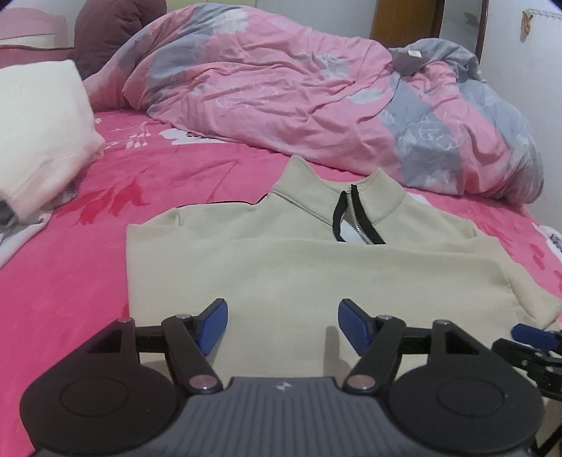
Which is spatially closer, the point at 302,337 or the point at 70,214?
the point at 302,337

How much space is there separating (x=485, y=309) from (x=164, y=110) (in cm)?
73.9

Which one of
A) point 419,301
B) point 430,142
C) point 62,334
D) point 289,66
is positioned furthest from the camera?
point 289,66

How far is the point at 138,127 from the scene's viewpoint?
0.531 metres

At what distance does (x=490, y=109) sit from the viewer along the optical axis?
47.9cm

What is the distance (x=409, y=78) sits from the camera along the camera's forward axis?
1.984 ft

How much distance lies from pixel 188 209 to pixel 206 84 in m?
0.447

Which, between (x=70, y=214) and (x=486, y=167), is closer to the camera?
(x=70, y=214)

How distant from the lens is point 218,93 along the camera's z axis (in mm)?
530

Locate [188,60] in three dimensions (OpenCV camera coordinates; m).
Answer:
(-0.243, -0.447, 0.575)

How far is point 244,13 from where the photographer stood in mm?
573

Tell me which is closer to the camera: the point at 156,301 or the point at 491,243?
the point at 156,301

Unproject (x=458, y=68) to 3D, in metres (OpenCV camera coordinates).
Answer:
(0.515, -0.477, 0.549)

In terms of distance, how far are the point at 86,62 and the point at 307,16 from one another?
1816 mm

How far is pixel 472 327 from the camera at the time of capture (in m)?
0.175

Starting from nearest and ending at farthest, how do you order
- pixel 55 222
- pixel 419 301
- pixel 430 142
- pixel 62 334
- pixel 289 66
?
pixel 62 334, pixel 419 301, pixel 55 222, pixel 430 142, pixel 289 66

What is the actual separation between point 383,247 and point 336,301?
88 millimetres

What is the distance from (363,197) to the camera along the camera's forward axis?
336mm

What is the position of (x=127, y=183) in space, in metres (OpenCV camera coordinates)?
(-0.211, -0.064, 0.322)

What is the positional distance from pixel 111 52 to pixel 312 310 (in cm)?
108.0

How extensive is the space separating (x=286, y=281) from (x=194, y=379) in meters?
0.141

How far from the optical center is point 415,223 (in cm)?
32.3

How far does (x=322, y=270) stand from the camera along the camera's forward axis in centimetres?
21.6
